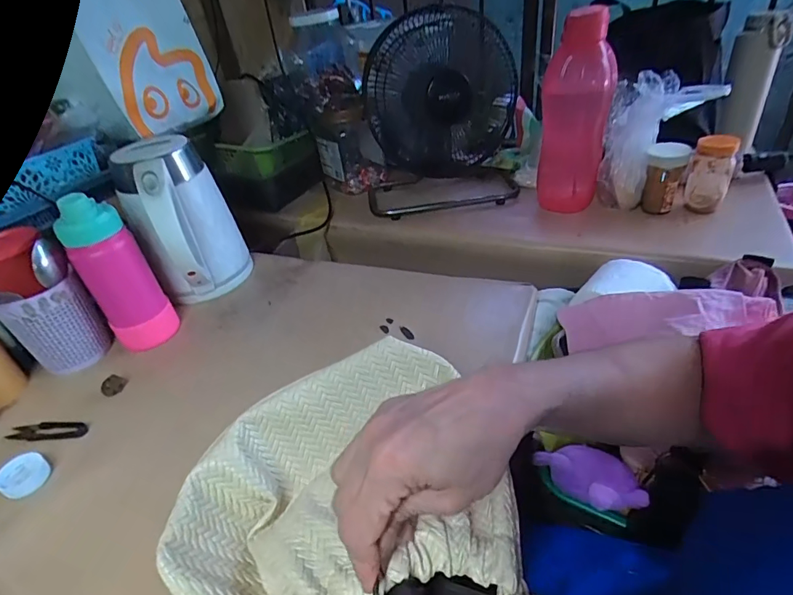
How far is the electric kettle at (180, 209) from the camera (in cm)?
64.9
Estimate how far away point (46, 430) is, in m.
0.510
